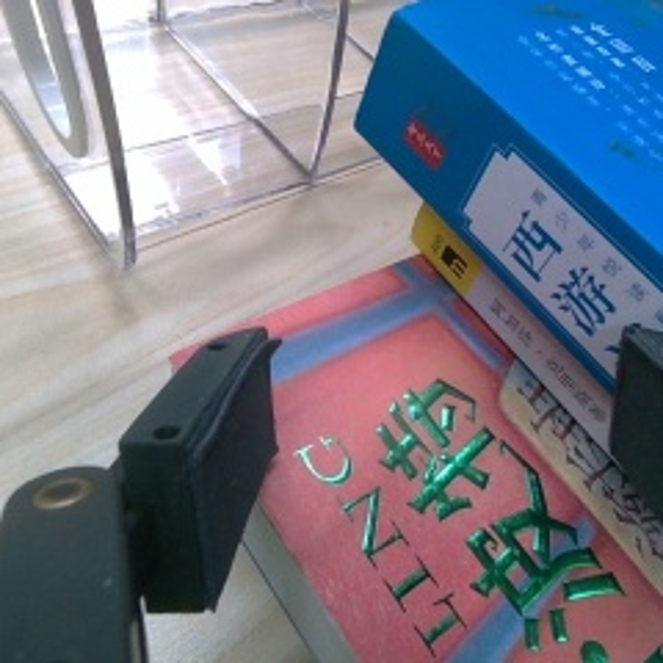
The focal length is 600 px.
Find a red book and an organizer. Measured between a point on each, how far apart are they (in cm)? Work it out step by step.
Red book: at (432, 553), depth ≈ 10.4 cm
Organizer: at (180, 100), depth ≈ 24.4 cm
Difference across the image ≈ 16.2 cm
Depth difference = 24.4 - 10.4 = 14.0 cm
Distance = √(difference across the image² + depth difference²) = √(16.2² + 14.0²) = 21.4 cm
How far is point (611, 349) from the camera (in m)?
0.094
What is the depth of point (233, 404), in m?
0.078
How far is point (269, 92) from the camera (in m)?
0.260
